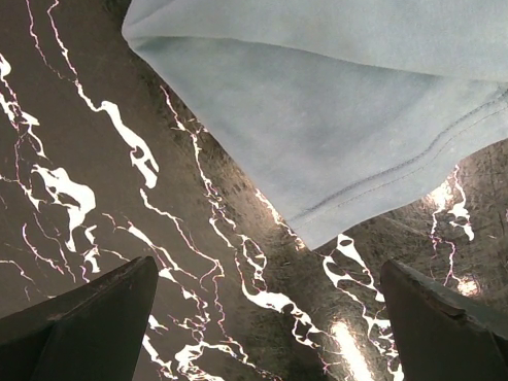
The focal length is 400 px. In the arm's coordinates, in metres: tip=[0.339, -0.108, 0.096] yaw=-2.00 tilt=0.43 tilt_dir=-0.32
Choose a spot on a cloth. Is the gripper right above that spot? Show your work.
Cloth: pixel (346, 83)
Going straight down, the gripper lands at: (277, 186)
Offset right in the picture ≈ 0.032 m
Offset up in the picture ≈ 0.057 m
Picture right, in the arm's axes = (cos(yaw), sin(yaw)) = (cos(-2.00), sin(-2.00)) = (-0.416, -0.909)
Picture up, in the arm's axes = (-sin(yaw), cos(yaw)) = (0.909, -0.416)
Move = offset right * picture right + offset up * picture up = 0.032 * (-0.416, -0.909) + 0.057 * (0.909, -0.416) = (0.039, -0.053) m
Target = tip + move = (0.339, -0.108) + (0.039, -0.053) = (0.378, -0.161) m
Length of the move = sqrt(0.039^2 + (-0.053)^2) = 0.066 m
Lined up (within 0.02 m)? 0.066 >= 0.02, so no
